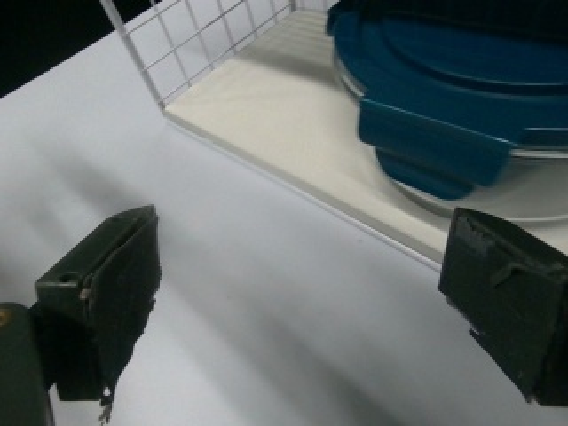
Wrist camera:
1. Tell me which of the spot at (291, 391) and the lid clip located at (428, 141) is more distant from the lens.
spot at (291, 391)
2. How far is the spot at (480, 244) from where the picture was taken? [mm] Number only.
81
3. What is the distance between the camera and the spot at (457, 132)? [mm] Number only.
118
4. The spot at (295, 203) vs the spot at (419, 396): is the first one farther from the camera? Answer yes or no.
yes
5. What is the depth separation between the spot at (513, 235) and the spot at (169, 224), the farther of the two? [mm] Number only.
146
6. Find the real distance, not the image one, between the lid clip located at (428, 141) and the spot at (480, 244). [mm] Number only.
54
